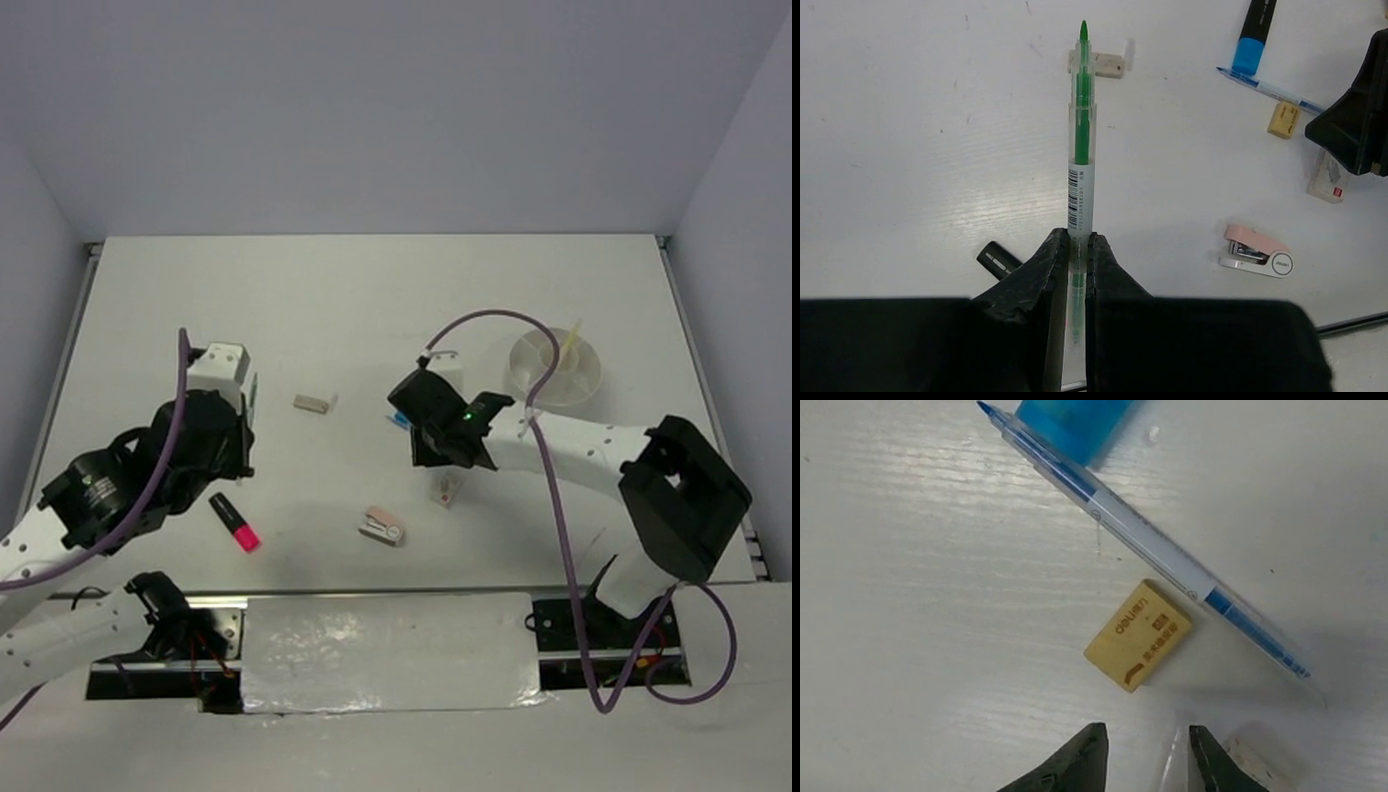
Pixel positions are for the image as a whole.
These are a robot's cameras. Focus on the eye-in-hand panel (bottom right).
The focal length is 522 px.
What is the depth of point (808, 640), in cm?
19.2
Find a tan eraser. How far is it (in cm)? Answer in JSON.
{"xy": [1139, 636], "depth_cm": 17.1}
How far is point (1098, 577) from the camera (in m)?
0.18
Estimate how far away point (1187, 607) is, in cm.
17.7
